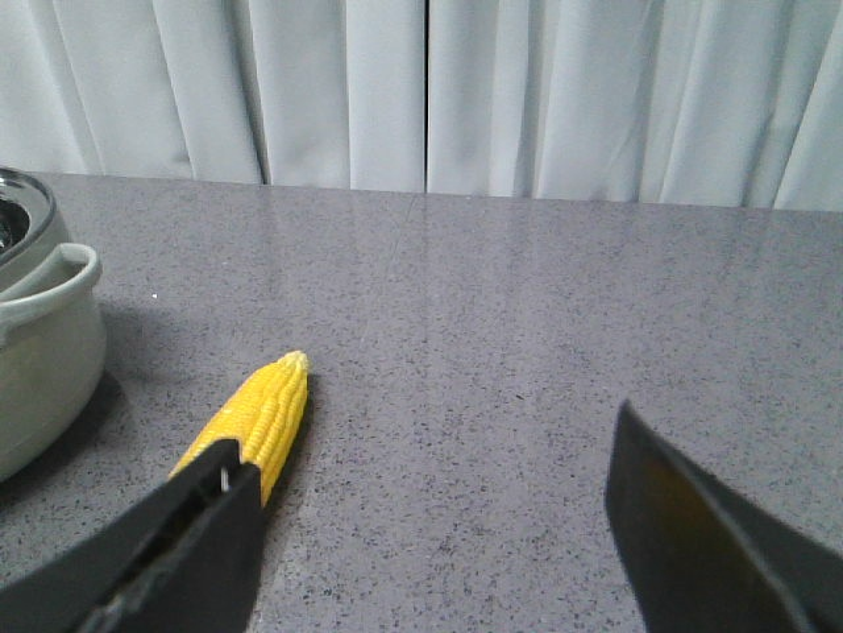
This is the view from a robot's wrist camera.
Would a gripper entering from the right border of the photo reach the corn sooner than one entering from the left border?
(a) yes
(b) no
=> (b)
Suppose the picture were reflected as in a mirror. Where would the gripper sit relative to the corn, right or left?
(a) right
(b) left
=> (b)
